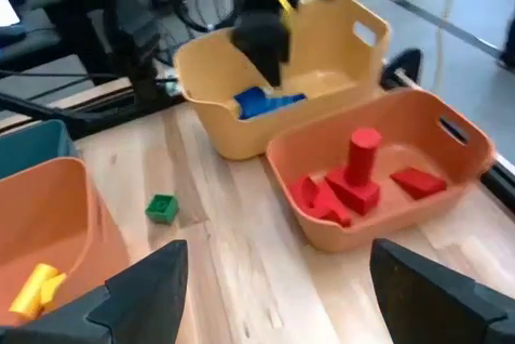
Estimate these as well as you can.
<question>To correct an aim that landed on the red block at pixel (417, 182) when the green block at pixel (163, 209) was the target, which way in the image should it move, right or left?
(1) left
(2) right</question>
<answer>(1)</answer>
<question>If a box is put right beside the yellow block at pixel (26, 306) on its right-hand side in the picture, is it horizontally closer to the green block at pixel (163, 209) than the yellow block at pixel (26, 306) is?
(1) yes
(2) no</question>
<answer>(1)</answer>
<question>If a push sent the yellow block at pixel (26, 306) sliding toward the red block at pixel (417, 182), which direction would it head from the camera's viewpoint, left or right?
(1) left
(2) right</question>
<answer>(2)</answer>
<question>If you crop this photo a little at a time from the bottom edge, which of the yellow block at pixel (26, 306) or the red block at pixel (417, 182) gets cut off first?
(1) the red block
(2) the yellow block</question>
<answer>(2)</answer>
